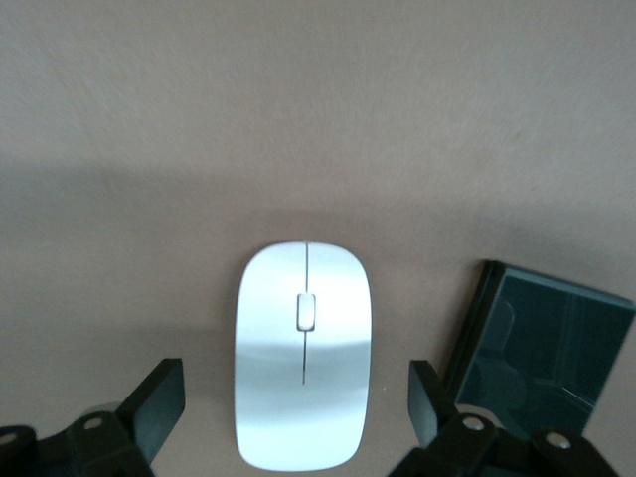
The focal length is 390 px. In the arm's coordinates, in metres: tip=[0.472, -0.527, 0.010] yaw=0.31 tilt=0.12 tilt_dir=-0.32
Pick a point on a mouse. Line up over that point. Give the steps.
Mouse: at (303, 352)
Where the gripper would land: (296, 388)
Offset right in the picture ≈ 0.003 m
Offset up in the picture ≈ 0.020 m
Picture right, in the arm's axes = (cos(yaw), sin(yaw)) = (cos(0.31), sin(0.31)) = (0.952, 0.305)
Picture up, in the arm's axes = (-sin(yaw), cos(yaw)) = (-0.305, 0.952)
Move = offset right · picture right + offset up · picture up = 0.003 · (0.952, 0.305) + 0.020 · (-0.305, 0.952) = (-0.003, 0.020) m
New position = tip + move = (0.472, -0.527) + (-0.003, 0.020) = (0.469, -0.507) m
Distance to move = √((-0.003)² + 0.020²) = 0.02022 m
Lined up already (within 0.02 m)? 0.02022 ≥ 0.02, so no
